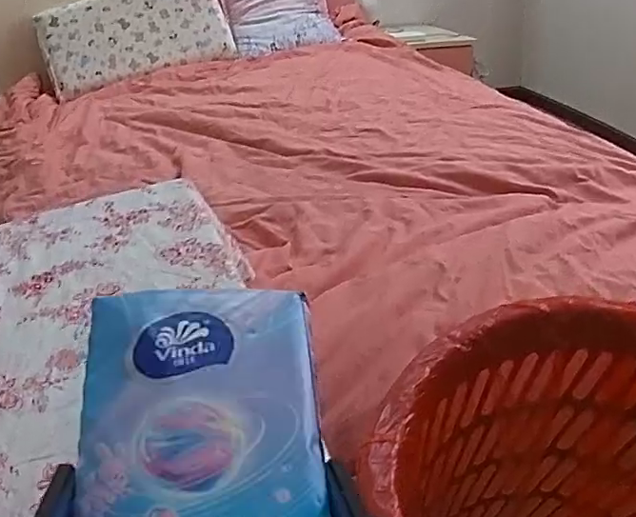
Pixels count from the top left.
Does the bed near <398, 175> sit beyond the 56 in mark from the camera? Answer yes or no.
no

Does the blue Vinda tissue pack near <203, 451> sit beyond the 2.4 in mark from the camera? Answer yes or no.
yes

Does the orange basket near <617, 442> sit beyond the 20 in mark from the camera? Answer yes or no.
no

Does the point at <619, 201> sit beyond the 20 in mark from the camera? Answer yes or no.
yes

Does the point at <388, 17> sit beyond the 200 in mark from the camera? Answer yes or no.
no

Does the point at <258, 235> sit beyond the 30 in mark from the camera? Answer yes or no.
yes

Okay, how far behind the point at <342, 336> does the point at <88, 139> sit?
approximately 29.3 in

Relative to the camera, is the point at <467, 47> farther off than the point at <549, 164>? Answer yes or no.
yes

